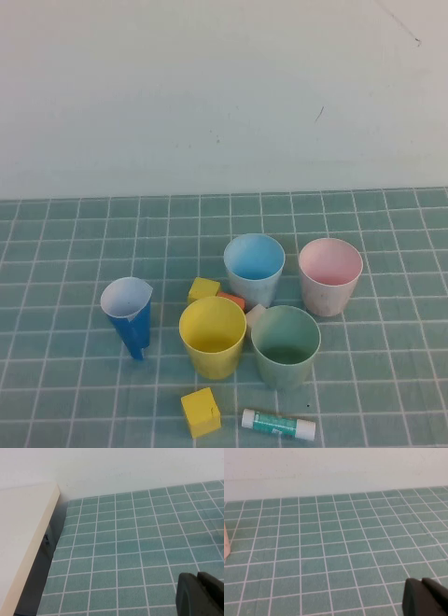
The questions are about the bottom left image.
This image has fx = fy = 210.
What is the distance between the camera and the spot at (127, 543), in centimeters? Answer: 46.0 centimeters.
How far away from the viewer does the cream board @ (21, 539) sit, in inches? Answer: 17.0 inches.
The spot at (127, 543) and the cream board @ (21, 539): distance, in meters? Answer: 0.217 meters.
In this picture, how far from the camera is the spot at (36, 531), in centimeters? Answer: 45.2 centimeters.
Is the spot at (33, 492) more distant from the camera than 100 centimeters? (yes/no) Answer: No.
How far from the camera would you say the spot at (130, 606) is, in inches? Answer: 13.5 inches.
